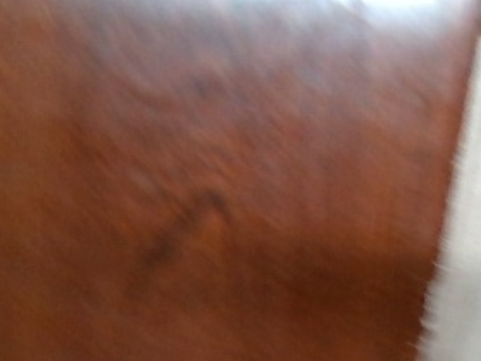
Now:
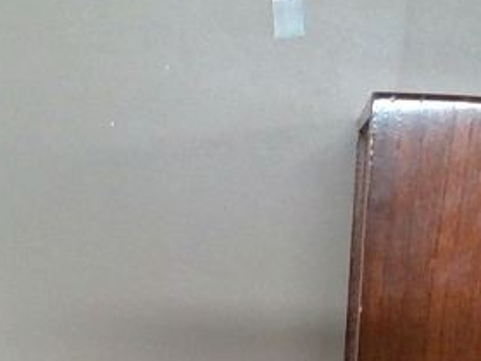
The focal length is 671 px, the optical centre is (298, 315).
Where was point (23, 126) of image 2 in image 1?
out of view
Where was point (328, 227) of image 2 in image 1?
hidden
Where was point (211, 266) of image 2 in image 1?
out of view
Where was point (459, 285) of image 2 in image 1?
out of view
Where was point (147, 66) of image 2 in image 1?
out of view
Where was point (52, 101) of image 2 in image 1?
out of view
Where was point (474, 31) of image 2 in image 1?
out of view
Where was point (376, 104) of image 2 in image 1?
out of view
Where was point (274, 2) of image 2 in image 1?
out of view
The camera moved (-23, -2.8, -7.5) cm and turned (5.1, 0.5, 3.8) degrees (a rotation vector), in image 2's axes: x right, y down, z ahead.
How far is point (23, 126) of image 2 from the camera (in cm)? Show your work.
In image 1: out of view, so can't triangulate
Depth by eye ~ 55.2 cm
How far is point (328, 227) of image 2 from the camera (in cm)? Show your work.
In image 1: hidden, so can't triangulate
Depth by eye ~ 56.2 cm
